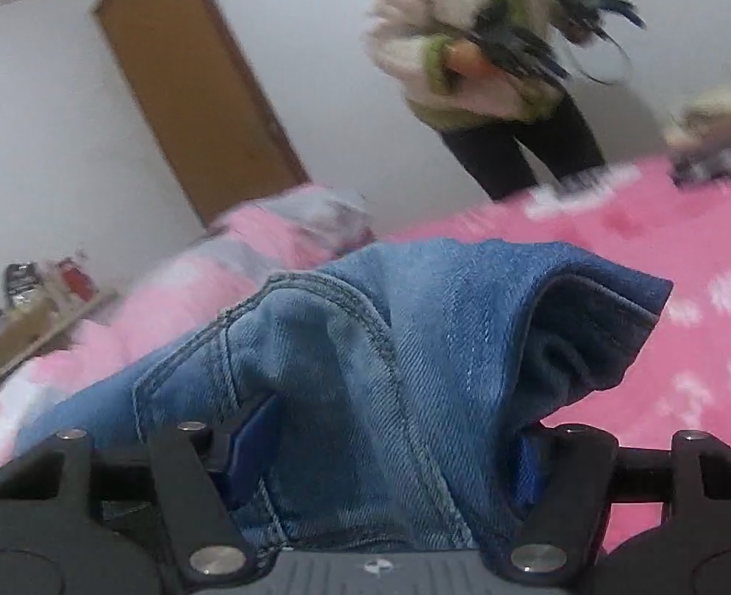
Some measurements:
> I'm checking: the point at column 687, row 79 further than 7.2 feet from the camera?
no
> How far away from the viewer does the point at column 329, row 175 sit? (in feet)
7.2 feet
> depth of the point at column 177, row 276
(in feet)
3.5 feet
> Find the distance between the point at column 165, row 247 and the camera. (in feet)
8.4 feet
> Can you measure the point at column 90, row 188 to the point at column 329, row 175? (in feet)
3.7 feet
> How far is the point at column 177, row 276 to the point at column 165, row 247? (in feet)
5.3 feet
